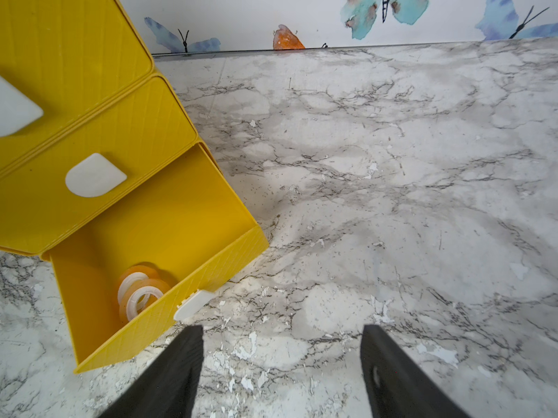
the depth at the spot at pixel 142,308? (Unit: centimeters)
25.3
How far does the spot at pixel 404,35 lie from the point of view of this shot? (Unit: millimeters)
381
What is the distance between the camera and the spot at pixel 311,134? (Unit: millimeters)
324
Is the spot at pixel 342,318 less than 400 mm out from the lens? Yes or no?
yes
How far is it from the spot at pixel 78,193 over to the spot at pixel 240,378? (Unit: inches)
8.3
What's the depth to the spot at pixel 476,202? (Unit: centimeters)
25.8
